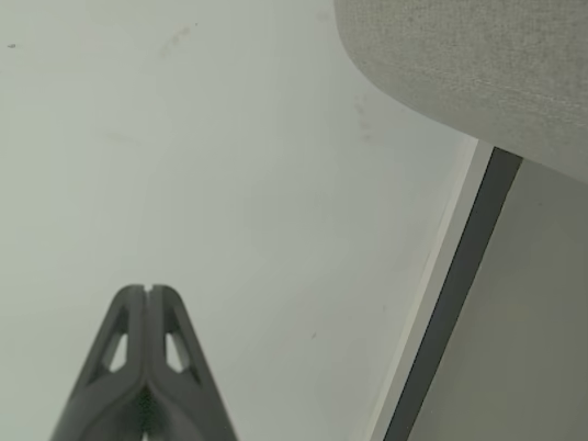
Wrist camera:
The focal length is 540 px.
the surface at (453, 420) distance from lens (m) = 0.79
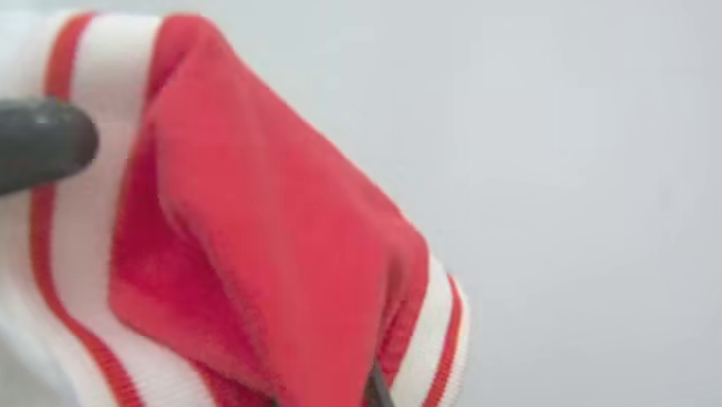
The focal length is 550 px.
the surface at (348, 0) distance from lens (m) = 0.66
